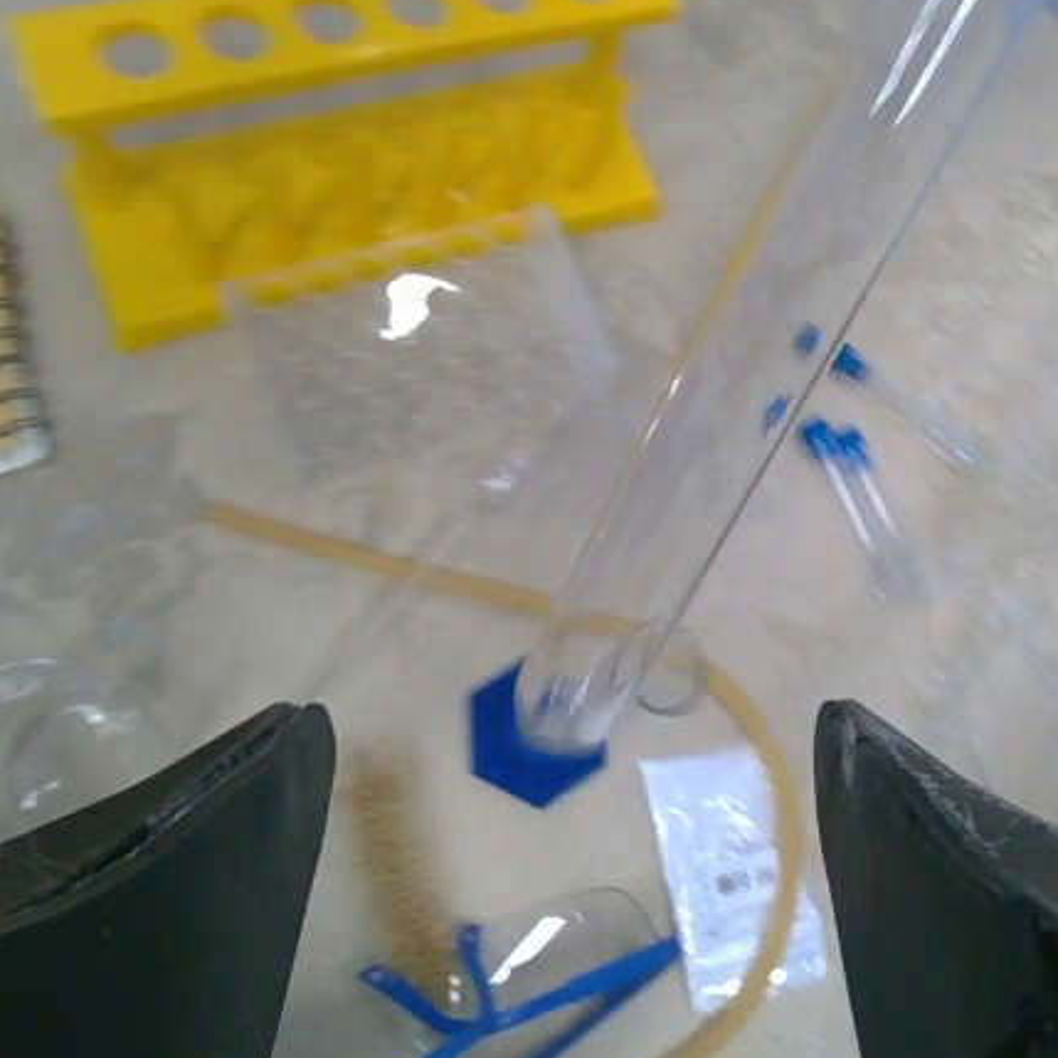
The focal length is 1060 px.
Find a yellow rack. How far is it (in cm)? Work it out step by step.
Position in the image: (336, 129)
Endpoints: (68, 185), (620, 41)
Span in the image = √((620 - 68)² + (185 - 41)²) = 570 px
Physical span ≈ 21.9 cm
Distance from the camera = focal length · physical span / span in the image = 1060 · 21.9 / 570 = 40.7 cm
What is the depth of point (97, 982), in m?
0.08
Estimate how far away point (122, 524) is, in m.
0.39
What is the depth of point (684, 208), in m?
0.48
